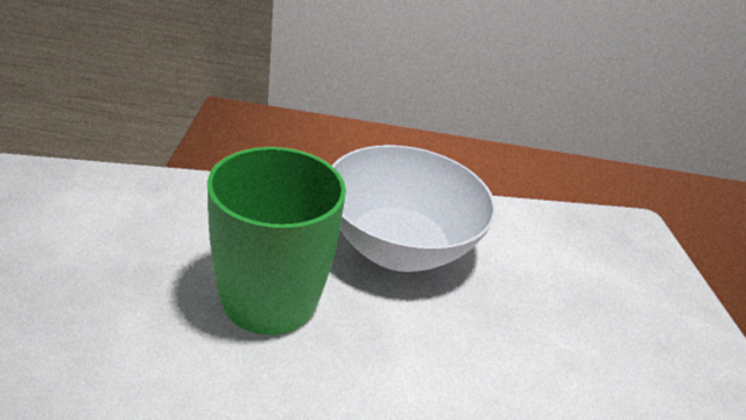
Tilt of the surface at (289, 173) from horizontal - 89 degrees
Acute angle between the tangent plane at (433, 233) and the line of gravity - 90 degrees
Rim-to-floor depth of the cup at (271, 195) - 0.07 m
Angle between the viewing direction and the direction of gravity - 53 degrees
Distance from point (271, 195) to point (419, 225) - 0.11 m
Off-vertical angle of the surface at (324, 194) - 1 degree
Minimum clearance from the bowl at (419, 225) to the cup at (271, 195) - 0.01 m
